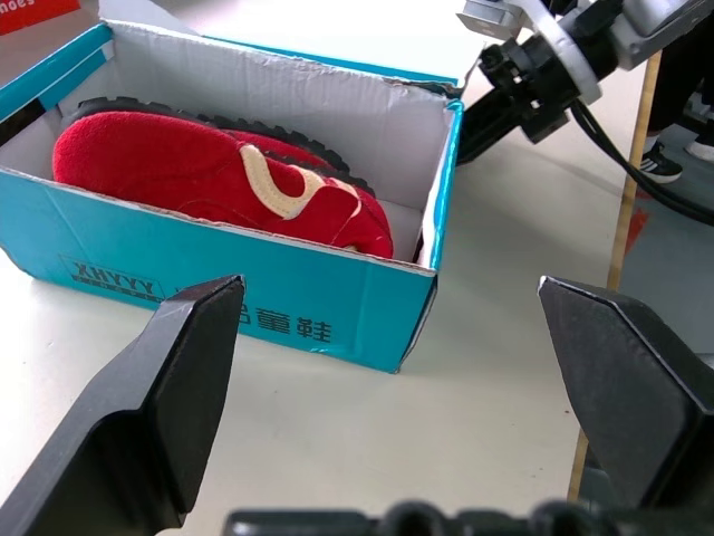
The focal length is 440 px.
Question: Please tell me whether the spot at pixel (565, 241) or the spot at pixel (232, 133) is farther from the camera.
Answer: The spot at pixel (565, 241).

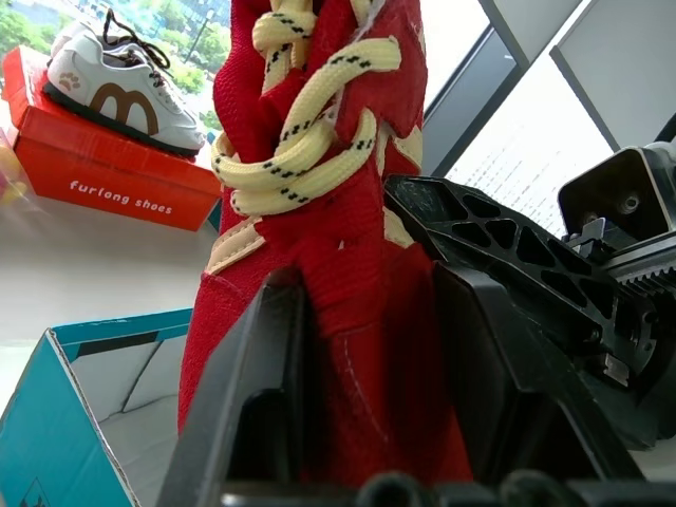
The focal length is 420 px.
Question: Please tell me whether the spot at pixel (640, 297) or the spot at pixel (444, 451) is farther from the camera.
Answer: The spot at pixel (640, 297).

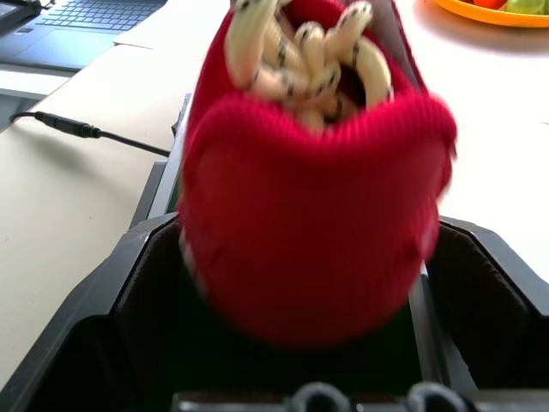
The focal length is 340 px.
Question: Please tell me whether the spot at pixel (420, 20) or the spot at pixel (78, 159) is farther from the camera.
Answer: The spot at pixel (420, 20).

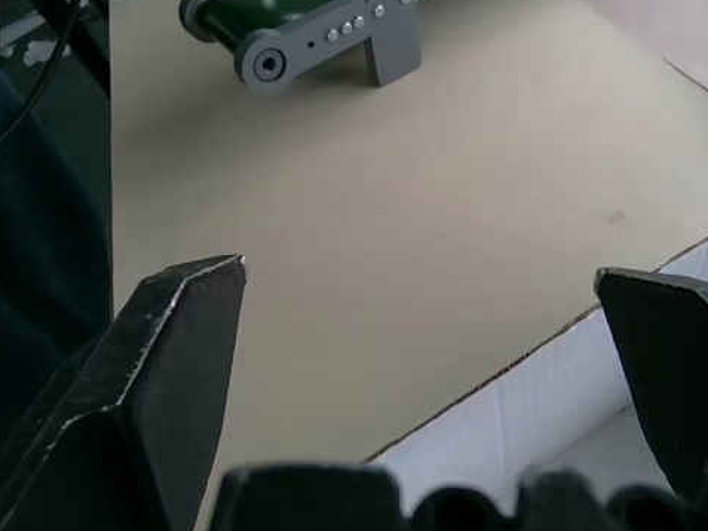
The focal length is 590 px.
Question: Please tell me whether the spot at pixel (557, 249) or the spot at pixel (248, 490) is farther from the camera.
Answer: The spot at pixel (557, 249).

